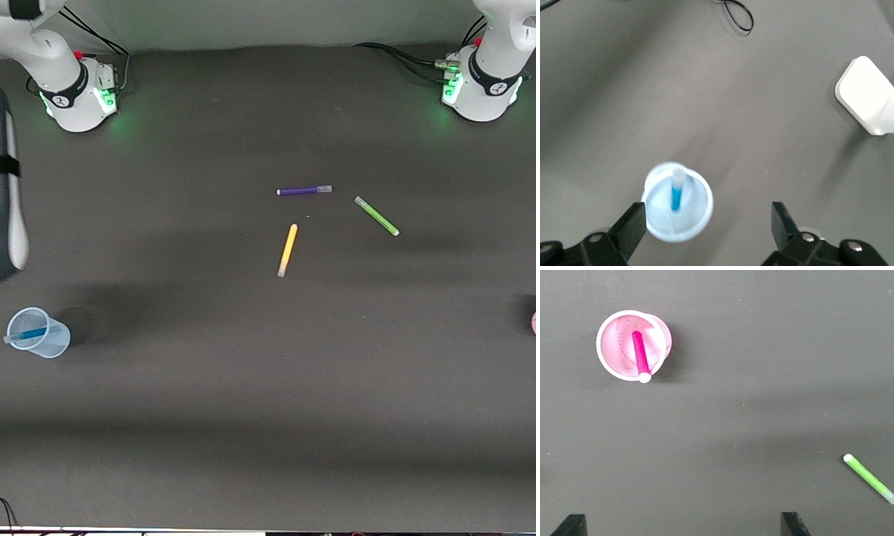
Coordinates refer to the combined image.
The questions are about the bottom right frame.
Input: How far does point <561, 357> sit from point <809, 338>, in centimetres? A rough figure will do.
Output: Estimated: 40 centimetres.
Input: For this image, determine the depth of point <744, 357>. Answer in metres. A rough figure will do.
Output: It's roughly 0.53 metres from the lens.
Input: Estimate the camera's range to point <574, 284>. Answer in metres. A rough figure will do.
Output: Estimated at 0.50 metres.
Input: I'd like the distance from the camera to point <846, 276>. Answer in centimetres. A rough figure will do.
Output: I'd estimate 50 centimetres.
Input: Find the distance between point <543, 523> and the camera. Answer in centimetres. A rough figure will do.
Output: I'd say 60 centimetres.
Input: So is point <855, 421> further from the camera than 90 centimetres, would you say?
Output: no
